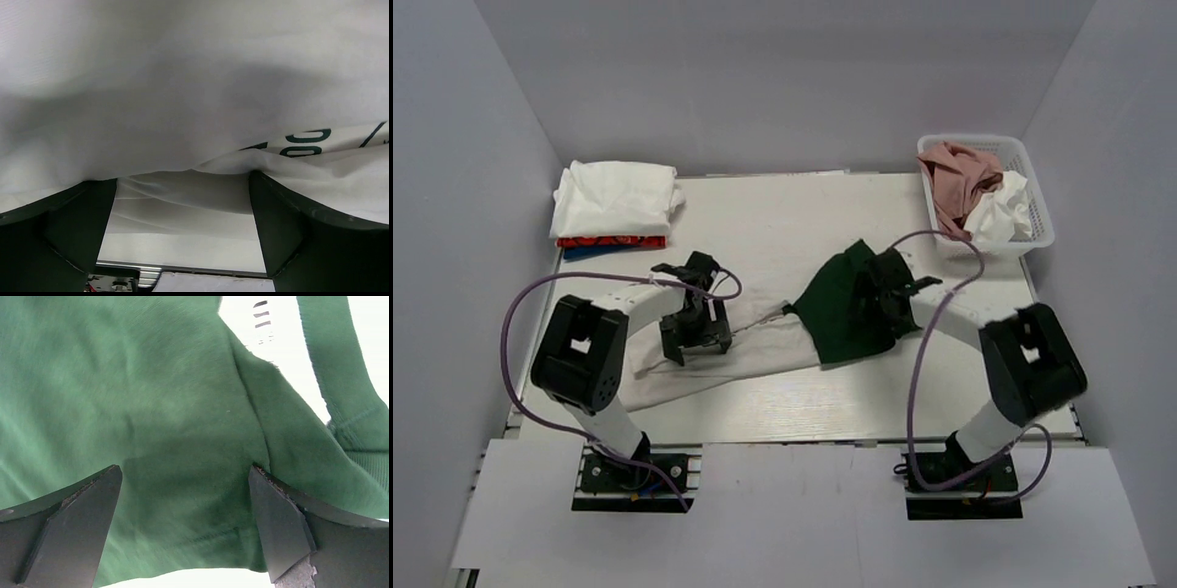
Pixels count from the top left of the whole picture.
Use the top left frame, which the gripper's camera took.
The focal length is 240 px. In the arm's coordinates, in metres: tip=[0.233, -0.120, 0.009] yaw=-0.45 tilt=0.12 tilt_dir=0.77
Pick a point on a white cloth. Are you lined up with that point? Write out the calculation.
White cloth: at (182, 91)
Where the gripper would land: (181, 174)
Gap right in the picture ≈ 0.002 m
Gap up in the picture ≈ 0.062 m
Picture right, in the arm's axes = (cos(yaw), sin(yaw)) = (cos(-0.45), sin(-0.45)) = (0.900, -0.435)
Picture up, in the arm's axes = (-sin(yaw), cos(yaw)) = (0.435, 0.900)
Move = gap right × picture right + gap up × picture up = 0.002 × (0.900, -0.435) + 0.062 × (0.435, 0.900) = (0.029, 0.055) m
New position = tip + move = (0.233, -0.120) + (0.029, 0.055) = (0.262, -0.065) m
Distance to move = √(0.029² + 0.055²) = 0.062 m
Lined up (within 0.02 m)? 0.062 ≥ 0.02, so no
